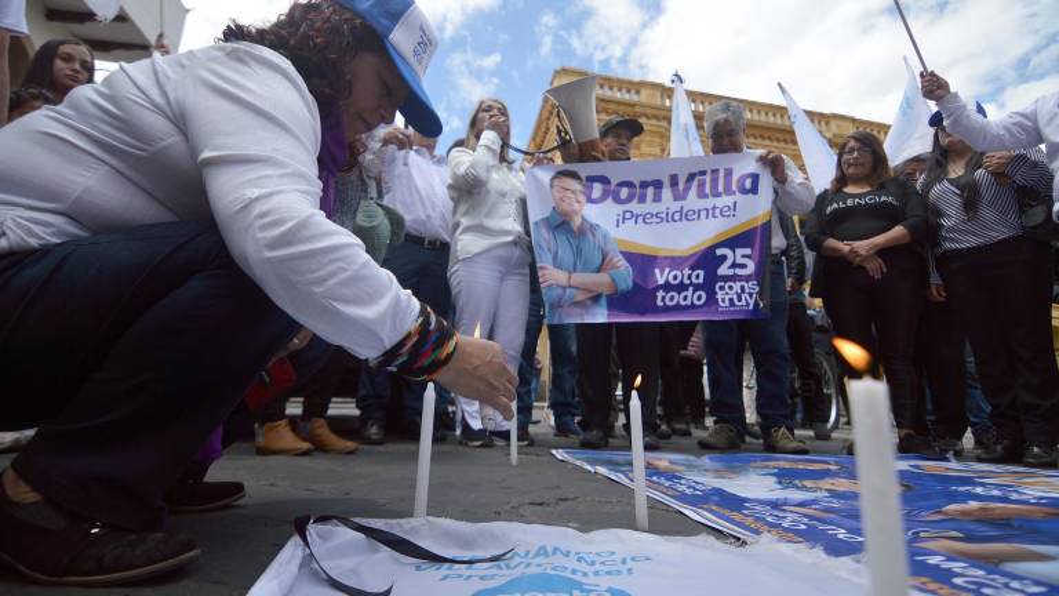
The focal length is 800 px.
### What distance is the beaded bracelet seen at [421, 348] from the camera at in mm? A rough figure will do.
801 millimeters.

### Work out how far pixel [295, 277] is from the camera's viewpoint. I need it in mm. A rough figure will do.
747 millimeters.

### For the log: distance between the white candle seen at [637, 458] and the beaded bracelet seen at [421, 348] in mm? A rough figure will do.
324 millimeters.

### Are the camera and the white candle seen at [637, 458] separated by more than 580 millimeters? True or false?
True.

